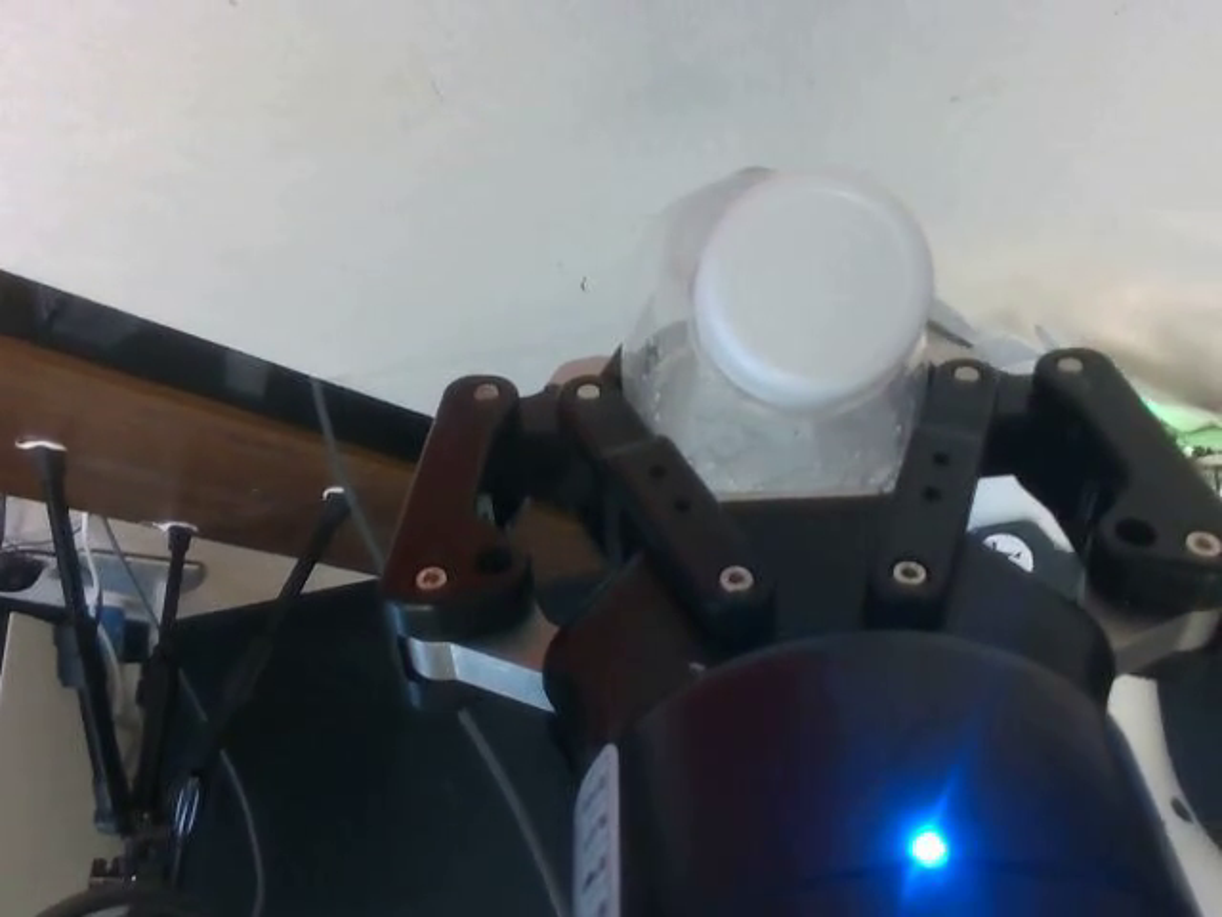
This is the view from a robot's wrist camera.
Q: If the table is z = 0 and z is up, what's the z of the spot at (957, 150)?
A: The spot at (957, 150) is 0.0 cm above the table.
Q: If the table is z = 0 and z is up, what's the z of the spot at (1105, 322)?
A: Measured up from the table, the spot at (1105, 322) is at 1.9 cm.
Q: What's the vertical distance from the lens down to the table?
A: The lens's height over the table is 27.4 cm.
